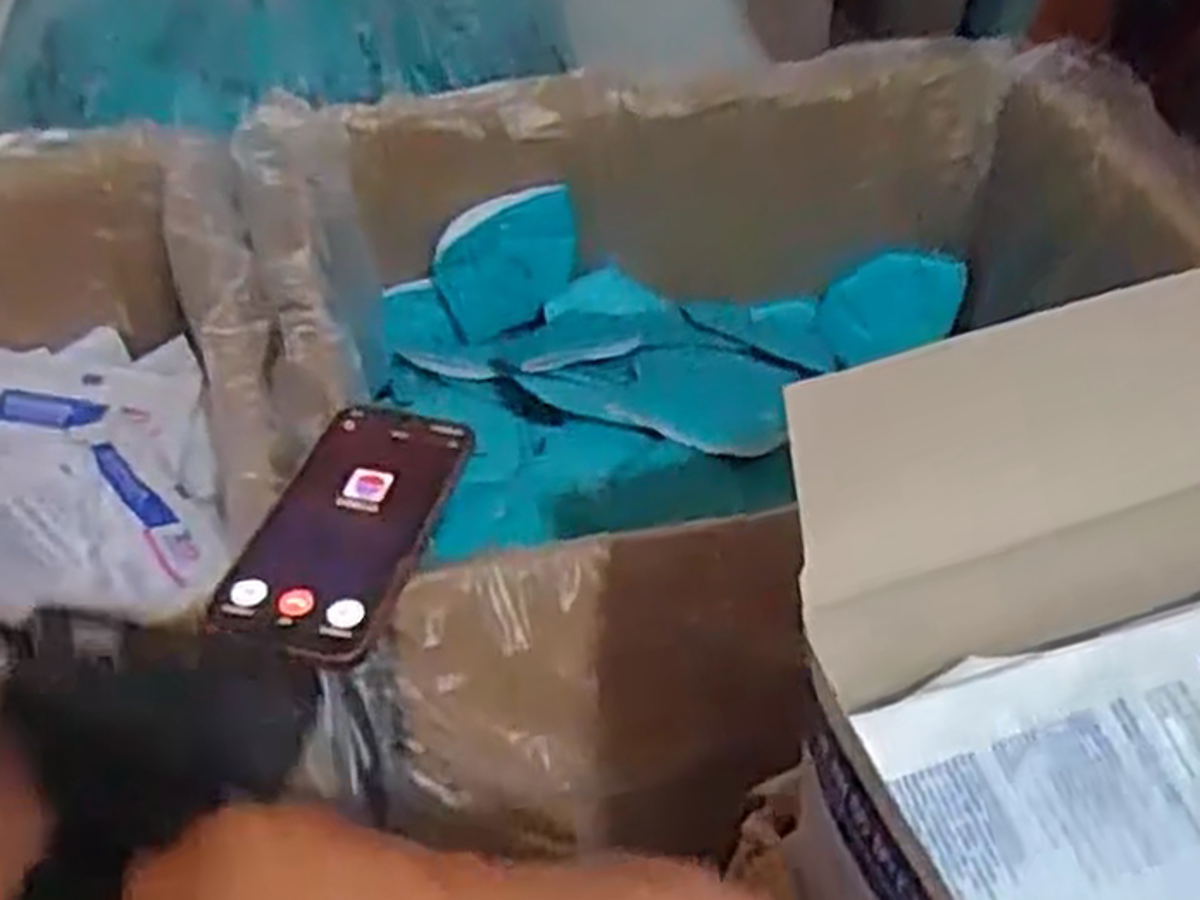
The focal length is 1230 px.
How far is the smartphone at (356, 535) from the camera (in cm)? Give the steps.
Opposite edges: (405, 410), (278, 647)
Physical size across the view ≈ 12.5 cm
Apparent size = √((405 - 278)² + (647 - 410)²) = 269 px
Distance = focal length · physical size / apparent size = 1230 · 12.5 / 269 = 57.2 cm
